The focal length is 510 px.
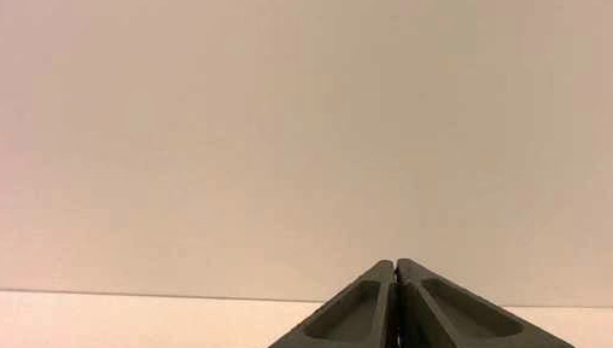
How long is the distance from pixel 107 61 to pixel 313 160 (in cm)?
25.2

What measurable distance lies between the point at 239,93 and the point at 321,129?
9.9 cm

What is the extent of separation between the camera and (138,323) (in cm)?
67.3

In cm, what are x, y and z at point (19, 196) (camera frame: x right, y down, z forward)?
(-35.9, 2.9, 68.8)

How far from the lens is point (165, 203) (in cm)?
65.5

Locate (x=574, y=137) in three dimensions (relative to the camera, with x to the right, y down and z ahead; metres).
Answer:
(0.299, -0.041, 0.542)

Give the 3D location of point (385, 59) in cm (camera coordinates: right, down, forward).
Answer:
(8.5, -12.1, 54.5)

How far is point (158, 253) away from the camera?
0.685m

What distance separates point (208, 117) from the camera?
603 millimetres

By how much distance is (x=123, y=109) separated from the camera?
0.617m

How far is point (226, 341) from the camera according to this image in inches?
24.66

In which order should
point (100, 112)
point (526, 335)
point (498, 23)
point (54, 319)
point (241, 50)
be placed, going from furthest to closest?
1. point (54, 319)
2. point (100, 112)
3. point (241, 50)
4. point (498, 23)
5. point (526, 335)

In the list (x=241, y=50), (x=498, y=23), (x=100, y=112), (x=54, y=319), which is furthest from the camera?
(x=54, y=319)

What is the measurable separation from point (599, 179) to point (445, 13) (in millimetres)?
260

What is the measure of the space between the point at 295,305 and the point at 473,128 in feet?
1.058

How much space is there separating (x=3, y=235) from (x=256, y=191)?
355 millimetres

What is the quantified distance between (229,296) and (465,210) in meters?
0.329

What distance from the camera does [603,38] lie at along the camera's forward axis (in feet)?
1.646

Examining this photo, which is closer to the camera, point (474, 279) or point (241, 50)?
point (241, 50)

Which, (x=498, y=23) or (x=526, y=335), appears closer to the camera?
(x=526, y=335)

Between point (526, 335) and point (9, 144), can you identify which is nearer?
point (526, 335)

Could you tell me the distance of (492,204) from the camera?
1.922 ft

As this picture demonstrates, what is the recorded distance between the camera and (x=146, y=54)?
1.930ft
